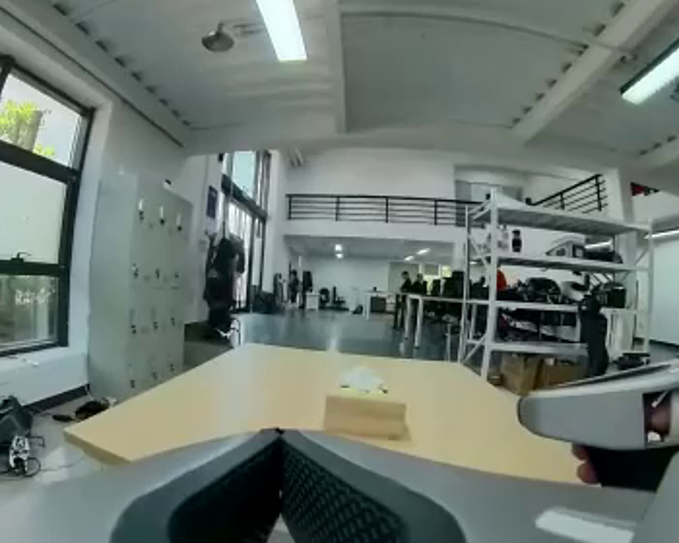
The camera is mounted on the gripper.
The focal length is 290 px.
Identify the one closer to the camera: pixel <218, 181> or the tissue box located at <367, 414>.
the tissue box located at <367, 414>
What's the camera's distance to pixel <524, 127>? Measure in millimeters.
2654 millimeters
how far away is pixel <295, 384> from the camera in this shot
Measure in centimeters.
79.0 centimeters
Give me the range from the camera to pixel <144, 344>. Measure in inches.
75.7 inches
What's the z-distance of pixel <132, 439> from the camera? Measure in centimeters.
36.7 centimeters
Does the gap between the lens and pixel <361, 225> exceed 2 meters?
yes
